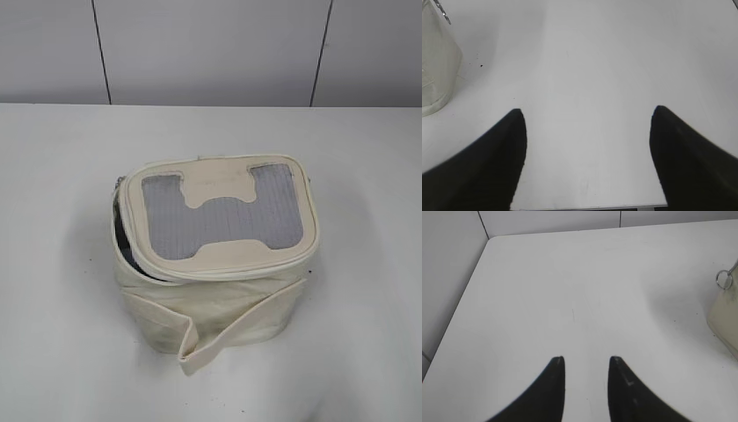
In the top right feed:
To be level with the bag at (435,64), the gripper must still advance 8.5 inches.
Taken left-right from the claw, the bag at (435,64) is located 7.6 inches left.
